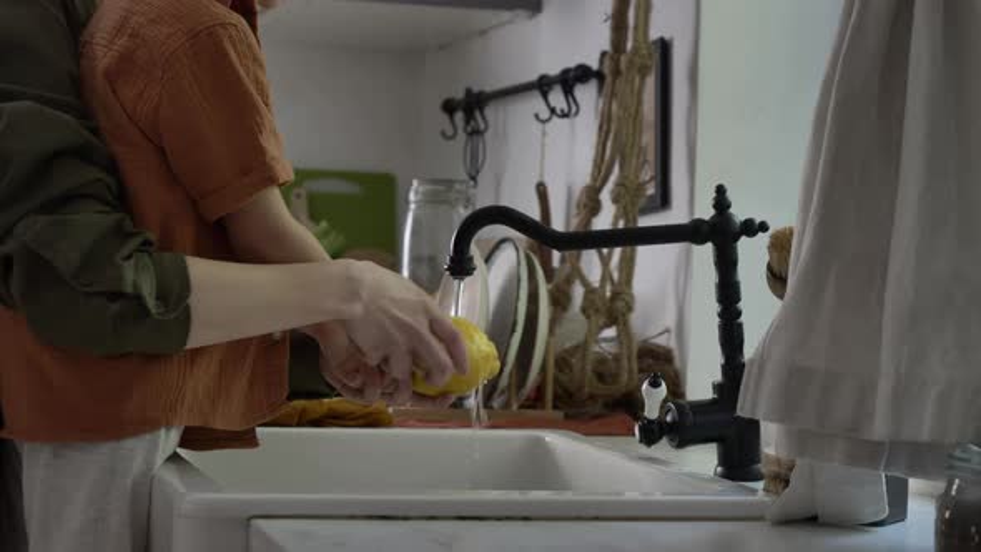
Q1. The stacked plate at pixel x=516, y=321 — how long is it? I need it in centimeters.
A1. about 23 cm

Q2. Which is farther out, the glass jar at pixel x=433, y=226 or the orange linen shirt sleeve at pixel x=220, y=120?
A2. the glass jar

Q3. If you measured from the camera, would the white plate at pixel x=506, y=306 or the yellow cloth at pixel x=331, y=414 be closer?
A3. the yellow cloth

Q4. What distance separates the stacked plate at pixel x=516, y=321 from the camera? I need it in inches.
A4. about 114 in

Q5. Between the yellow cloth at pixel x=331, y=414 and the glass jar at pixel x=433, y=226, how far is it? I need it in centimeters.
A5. about 109 cm

